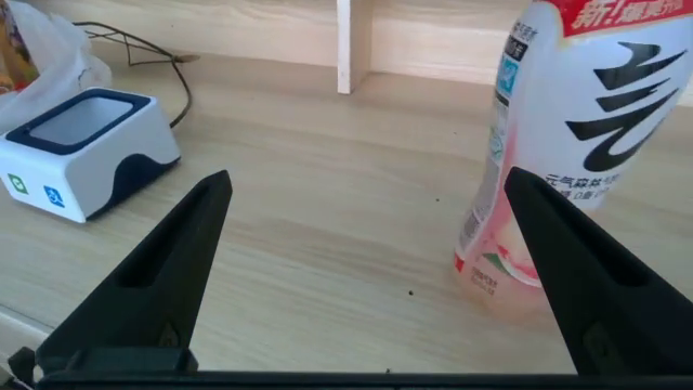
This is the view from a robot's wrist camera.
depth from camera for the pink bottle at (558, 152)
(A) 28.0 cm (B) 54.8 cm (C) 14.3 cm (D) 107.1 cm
(C)
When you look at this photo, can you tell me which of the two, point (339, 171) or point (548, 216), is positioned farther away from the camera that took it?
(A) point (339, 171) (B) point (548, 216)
(A)
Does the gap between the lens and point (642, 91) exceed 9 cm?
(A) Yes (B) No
(A)
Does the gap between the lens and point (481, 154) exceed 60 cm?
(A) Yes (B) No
(B)
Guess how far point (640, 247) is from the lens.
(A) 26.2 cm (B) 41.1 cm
(A)
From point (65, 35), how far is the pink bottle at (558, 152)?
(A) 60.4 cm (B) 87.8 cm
(A)
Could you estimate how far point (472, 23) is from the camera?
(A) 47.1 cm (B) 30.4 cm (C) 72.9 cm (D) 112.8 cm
(A)
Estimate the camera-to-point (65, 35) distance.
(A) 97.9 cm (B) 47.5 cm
(B)
